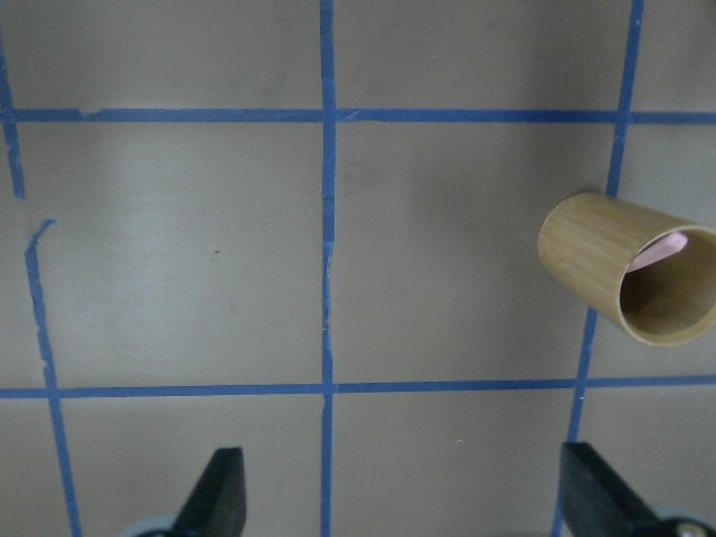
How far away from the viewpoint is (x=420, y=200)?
1.410ft

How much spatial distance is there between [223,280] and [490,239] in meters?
0.229

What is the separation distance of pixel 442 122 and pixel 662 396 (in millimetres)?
338

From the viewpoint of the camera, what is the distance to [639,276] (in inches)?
16.37

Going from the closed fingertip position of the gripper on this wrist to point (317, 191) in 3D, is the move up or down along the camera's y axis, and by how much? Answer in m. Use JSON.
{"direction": "up", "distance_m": 0.120}

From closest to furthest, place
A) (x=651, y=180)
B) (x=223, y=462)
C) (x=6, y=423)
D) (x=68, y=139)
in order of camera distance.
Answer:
(x=223, y=462) → (x=68, y=139) → (x=651, y=180) → (x=6, y=423)

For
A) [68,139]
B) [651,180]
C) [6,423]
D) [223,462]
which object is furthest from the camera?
[6,423]

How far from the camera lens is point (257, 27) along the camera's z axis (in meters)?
0.386

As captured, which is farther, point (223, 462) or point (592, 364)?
point (592, 364)

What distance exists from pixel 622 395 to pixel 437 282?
0.216m

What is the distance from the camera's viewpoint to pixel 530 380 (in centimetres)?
48.4

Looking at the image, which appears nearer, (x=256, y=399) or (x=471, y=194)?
(x=471, y=194)

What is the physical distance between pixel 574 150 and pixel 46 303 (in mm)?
458

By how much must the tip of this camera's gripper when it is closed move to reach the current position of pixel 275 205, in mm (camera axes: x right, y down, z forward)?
(-81, -109, 264)

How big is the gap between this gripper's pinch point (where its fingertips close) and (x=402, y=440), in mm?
352

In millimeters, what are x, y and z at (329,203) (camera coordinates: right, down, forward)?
(-25, -54, 427)

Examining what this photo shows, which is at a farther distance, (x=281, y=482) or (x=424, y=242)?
(x=281, y=482)

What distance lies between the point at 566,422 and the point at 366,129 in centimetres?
33.4

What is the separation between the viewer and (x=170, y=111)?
400 millimetres

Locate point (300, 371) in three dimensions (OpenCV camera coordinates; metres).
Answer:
(-0.054, 0.093, 0.469)

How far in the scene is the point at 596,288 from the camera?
1.153ft

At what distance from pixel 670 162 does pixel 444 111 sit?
0.196 metres

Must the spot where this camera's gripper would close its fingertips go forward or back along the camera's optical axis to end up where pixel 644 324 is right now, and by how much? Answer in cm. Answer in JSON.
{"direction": "forward", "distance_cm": 20.2}

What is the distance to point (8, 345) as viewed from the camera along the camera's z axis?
0.448 meters

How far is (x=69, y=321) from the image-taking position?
1.459 ft

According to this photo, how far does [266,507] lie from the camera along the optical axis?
50.9 cm

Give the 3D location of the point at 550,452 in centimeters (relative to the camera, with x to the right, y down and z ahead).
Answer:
(18.6, 18.0, 50.8)
